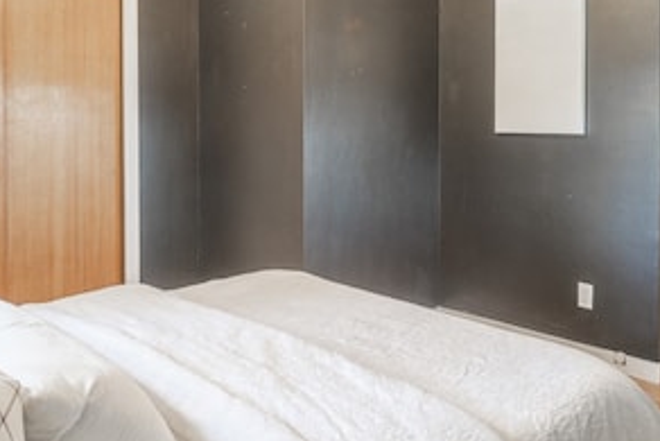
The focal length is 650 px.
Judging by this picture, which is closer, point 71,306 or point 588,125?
point 71,306

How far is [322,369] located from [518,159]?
2.31 meters

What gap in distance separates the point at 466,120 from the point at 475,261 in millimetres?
810

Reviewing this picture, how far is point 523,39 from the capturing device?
3317 millimetres

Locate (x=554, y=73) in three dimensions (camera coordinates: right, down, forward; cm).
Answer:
(116, -76, 321)

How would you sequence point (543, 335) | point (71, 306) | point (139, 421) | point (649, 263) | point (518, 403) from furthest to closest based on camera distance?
point (543, 335) > point (649, 263) > point (71, 306) > point (518, 403) > point (139, 421)

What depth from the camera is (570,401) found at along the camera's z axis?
55.2 inches

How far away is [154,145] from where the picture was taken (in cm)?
370

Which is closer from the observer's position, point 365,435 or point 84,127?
point 365,435

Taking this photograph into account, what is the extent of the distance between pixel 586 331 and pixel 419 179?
3.99ft

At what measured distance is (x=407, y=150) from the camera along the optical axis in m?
3.70

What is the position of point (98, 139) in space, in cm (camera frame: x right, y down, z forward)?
(-123, -45, 353)

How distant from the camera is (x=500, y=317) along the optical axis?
367 centimetres

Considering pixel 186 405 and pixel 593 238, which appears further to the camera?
pixel 593 238

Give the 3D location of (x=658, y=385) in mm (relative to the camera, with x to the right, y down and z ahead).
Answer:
(1499, 736, 2977)

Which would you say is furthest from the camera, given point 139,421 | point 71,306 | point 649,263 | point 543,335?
point 543,335

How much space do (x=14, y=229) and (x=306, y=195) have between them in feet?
4.69

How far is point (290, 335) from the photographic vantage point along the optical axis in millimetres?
1683

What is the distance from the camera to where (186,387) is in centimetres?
140

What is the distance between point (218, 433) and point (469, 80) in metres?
2.86

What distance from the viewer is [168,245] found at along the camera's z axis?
381cm

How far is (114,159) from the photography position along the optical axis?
11.8 ft

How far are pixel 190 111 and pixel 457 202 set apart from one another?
1659mm
